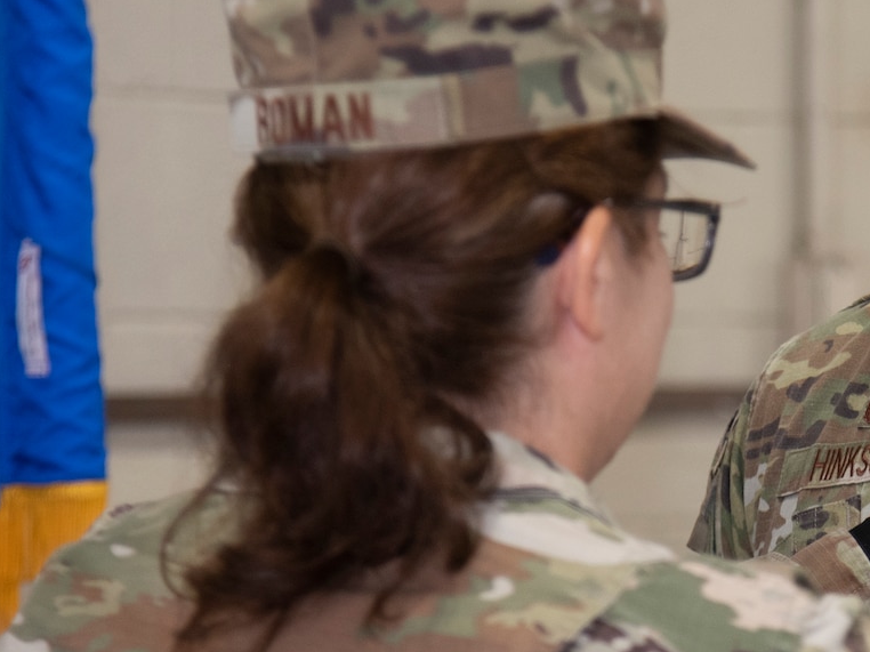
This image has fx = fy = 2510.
Along the viewing direction, how far away is the camouflage patrol cap seen at (442, 38) in mm?

Roughly 1095 mm.

Between the camouflage patrol cap seen at (442, 38) and the roman name tape seen at (341, 118), what's the distance in mm?

Roughly 56 mm.

depth from camera for the point at (436, 307)
Give it in mm.

Roughly 1096 mm.

What is the depth value of the roman name tape seen at (341, 118) in mm?

Roughly 1099 mm.

